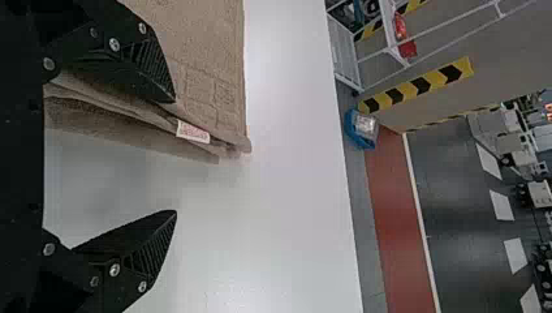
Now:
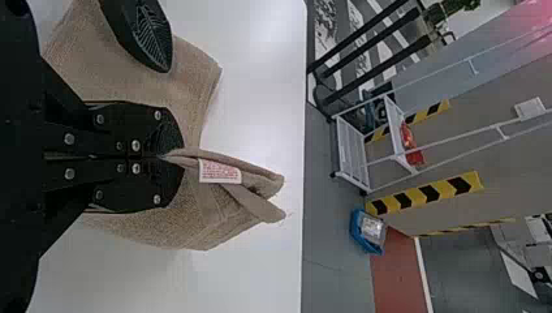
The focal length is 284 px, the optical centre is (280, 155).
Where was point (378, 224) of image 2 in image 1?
[371, 121]
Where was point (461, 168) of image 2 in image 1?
[453, 55]
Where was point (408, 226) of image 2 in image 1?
[398, 121]
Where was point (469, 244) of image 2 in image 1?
[450, 137]
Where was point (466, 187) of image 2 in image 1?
[457, 74]
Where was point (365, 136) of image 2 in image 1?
[354, 34]
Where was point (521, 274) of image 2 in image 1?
[491, 161]
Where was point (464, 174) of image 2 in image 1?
[455, 61]
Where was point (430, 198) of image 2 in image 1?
[421, 90]
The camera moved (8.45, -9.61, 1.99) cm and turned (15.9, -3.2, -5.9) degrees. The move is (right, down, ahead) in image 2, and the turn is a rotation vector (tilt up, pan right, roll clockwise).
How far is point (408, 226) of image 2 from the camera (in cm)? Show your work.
In image 1: (398, 121)
Lens distortion: small
Without the rotation = (398, 121) rotated by (-15.9, 3.2, 5.9) degrees = (417, 214)
Disparity in y = 214 - 226 = -12 px
Pixels from centre = 214 - 155 = 59 px
Depth = (focal length * move down - pixels from centre * move ahead) / disparity = (284 * (-9.61) - 59 * 1.99) / (-12) = (-2729.24 - 117.41) / (-12) = -2846.65 / (-12) = 237.2 cm
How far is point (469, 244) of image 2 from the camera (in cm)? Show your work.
In image 1: (450, 137)
Lens distortion: small
Without the rotation = (450, 137) rotated by (-15.9, 3.2, 5.9) degrees = (475, 237)
Disparity in y = 237 - 244 = -7 px, too small to triangulate
Depth: about 394.4 cm
